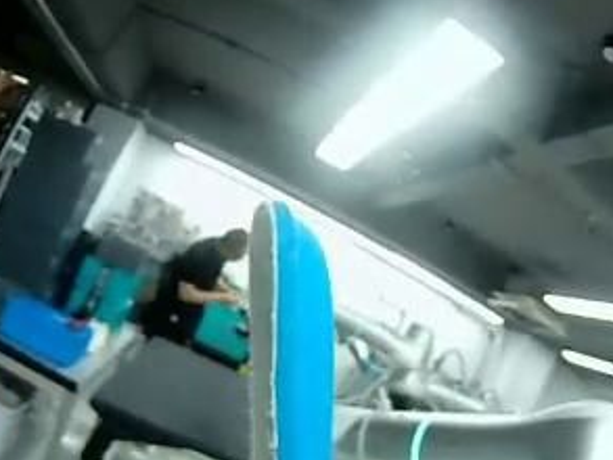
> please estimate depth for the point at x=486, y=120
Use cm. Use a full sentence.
Seen from the camera, the point at x=486, y=120 lies at a depth of 286 cm.
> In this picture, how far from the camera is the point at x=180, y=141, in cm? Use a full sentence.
The camera sees the point at x=180, y=141 at a depth of 468 cm.
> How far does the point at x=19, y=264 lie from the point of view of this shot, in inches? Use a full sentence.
The point at x=19, y=264 has a depth from the camera of 66 in.
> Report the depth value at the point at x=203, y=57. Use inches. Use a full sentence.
The estimated depth of the point at x=203, y=57 from the camera is 158 in.
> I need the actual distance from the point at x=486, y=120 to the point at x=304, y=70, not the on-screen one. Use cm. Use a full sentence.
Measured point to point, the point at x=486, y=120 and the point at x=304, y=70 are 149 cm apart.
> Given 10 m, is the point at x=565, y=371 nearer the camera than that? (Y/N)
Y
